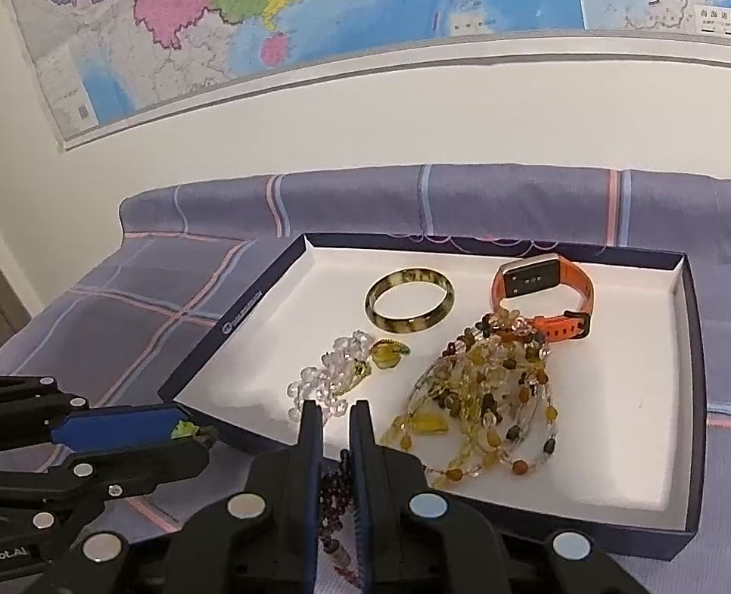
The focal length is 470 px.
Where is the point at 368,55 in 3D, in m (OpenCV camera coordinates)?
(0.005, -0.209, 0.366)

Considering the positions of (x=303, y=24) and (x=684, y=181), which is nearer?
(x=684, y=181)

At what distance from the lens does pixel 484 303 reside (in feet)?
1.001

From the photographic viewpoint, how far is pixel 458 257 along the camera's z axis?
0.332m

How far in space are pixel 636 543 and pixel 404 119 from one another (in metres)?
0.365

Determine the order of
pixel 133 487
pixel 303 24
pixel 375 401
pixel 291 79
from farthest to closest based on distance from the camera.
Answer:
pixel 291 79 → pixel 303 24 → pixel 375 401 → pixel 133 487

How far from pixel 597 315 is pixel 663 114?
173mm

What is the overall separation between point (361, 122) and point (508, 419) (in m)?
0.304

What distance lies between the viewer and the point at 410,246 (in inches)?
13.71

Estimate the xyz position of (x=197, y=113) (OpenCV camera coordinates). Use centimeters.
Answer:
(-19.4, -21.8, 49.2)

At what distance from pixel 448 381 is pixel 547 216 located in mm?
185

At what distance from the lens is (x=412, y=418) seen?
24.6 centimetres

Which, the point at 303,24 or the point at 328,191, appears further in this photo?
the point at 328,191

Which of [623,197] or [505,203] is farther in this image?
[505,203]

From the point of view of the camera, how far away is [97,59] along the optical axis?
500 mm

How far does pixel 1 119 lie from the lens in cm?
72.1

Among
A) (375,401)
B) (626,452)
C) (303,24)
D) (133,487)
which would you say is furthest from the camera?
(303,24)

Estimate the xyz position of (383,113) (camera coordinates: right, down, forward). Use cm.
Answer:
(1.8, -16.7, 40.0)

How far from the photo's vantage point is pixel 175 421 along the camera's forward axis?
0.184 metres

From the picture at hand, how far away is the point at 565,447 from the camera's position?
0.688 feet

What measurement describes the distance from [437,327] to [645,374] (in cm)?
13.6

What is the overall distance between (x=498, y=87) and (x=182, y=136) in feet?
1.270

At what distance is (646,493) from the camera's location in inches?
6.90
